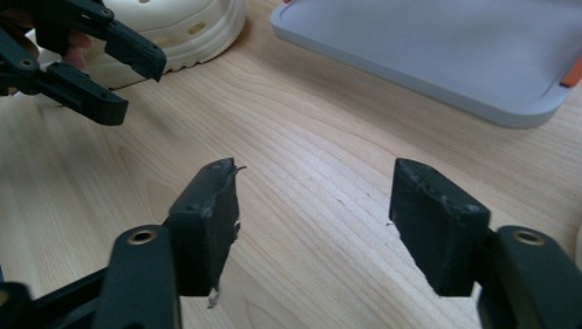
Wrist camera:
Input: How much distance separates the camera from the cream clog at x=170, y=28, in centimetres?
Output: about 26.9 cm
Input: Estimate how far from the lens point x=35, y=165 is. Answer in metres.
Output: about 0.291 m
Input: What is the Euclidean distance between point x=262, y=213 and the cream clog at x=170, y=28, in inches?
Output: about 7.6 in
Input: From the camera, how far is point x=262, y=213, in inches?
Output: about 7.7 in
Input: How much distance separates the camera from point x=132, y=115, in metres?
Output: about 0.287 m
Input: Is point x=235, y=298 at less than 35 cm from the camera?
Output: yes
